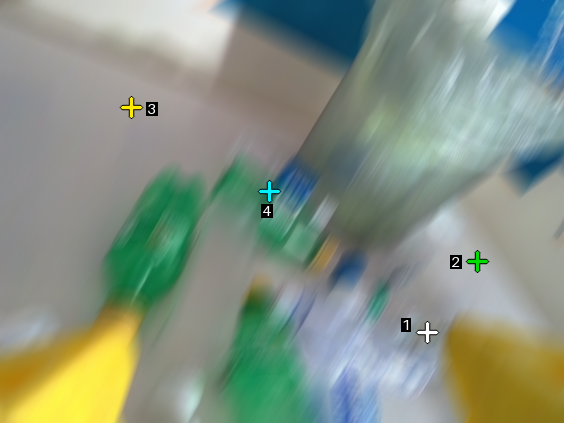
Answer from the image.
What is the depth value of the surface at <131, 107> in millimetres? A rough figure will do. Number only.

465

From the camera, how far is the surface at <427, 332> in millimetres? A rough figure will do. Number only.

412

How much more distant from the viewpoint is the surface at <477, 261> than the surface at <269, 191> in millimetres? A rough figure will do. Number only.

299

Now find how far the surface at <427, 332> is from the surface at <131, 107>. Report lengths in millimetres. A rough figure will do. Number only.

477

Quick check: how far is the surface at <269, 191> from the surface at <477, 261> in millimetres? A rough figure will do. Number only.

523

